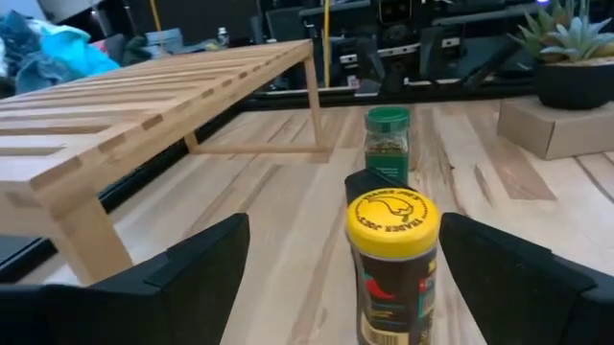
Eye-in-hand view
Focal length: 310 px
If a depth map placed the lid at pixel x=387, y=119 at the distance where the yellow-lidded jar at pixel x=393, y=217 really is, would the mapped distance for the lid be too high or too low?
Too low
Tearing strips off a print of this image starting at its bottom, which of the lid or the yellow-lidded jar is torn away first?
The yellow-lidded jar
